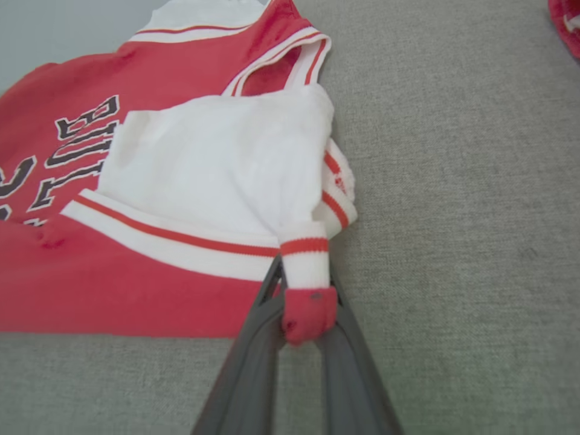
Does pixel (494, 33) appear closer to the camera than pixel (73, 137) in this picture?
[1] Yes
[2] No
Answer: [1]
pixel (23, 203) vs pixel (26, 100), which is further away
[1] pixel (26, 100)
[2] pixel (23, 203)
Answer: [1]
Could you check if pixel (32, 179) is closer to the camera than 8 centimeters?
[1] No
[2] Yes
Answer: [1]
I want to know how far pixel (90, 180) is from the camera.
[1] 37.8 centimeters
[2] 17.9 centimeters
Answer: [2]
i need the depth for pixel (385, 257)
[1] 12.2 centimeters
[2] 5.2 centimeters
[3] 7.9 centimeters
[4] 3.4 centimeters
Answer: [1]
